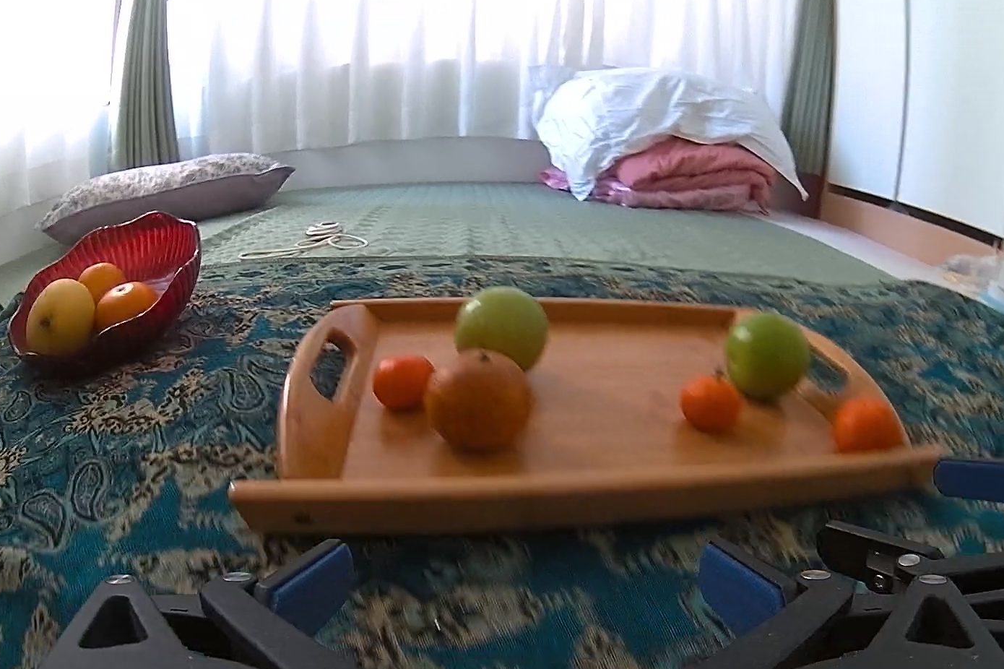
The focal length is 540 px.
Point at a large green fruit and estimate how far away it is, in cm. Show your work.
Position in the image: (502, 320)
Edges: (458, 310), (547, 337)
Size in pixels = √((547 - 458)² + (337 - 310)²) = 93 px
True size ≈ 5.6 cm
Depth = focal length · true size / size in pixels = 540 · 5.6 / 93 = 32.5 cm
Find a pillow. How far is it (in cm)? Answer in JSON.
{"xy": [602, 118], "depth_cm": 126.9}
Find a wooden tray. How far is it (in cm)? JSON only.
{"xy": [606, 450], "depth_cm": 28.1}
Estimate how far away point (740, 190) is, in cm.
134.8
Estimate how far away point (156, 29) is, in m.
1.03
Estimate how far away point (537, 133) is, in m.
1.52
